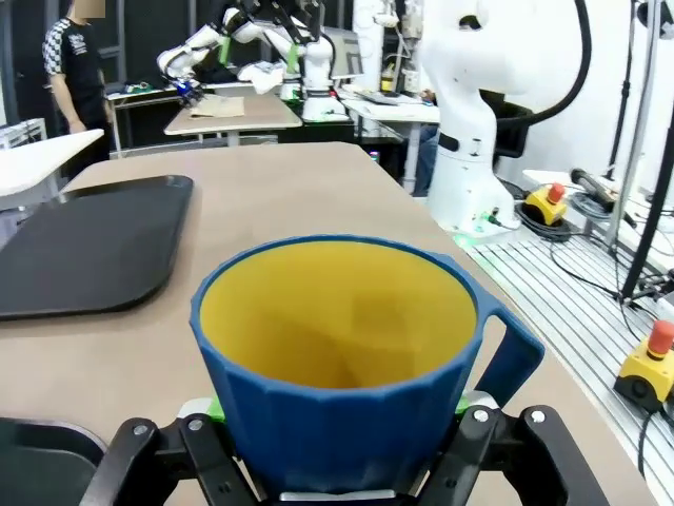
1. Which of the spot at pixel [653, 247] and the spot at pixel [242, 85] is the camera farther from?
spot at pixel [242, 85]
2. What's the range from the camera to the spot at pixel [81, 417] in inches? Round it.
8
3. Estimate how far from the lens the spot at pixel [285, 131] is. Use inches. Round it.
69
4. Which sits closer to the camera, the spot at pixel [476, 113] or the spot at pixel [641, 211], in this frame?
spot at pixel [476, 113]
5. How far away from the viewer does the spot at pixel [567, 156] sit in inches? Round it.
89
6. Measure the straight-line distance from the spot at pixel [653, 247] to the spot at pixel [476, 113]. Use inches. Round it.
22
